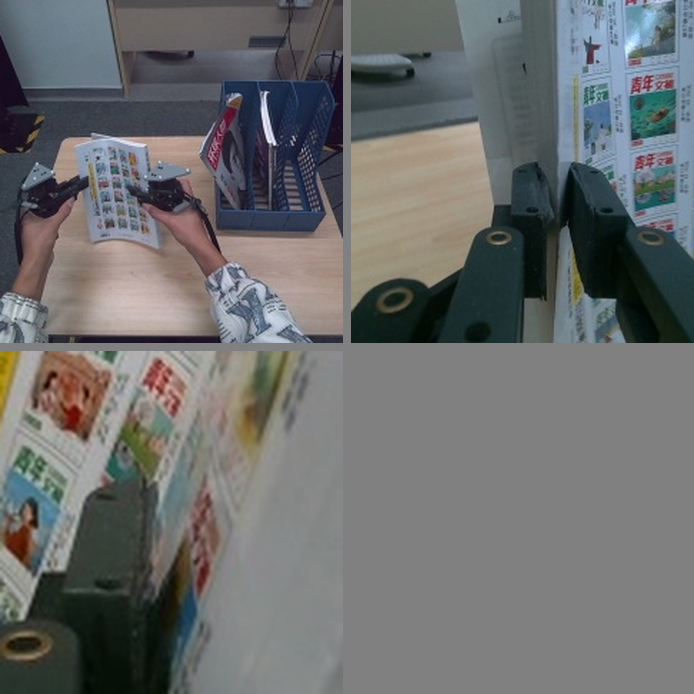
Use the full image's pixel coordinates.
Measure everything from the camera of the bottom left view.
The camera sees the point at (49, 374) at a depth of 16cm.
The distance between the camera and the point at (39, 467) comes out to 16cm.
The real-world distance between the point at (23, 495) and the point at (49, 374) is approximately 3cm.
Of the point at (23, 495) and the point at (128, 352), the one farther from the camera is the point at (23, 495).
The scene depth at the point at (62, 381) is 15cm.
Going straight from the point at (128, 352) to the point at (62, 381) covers 2cm.
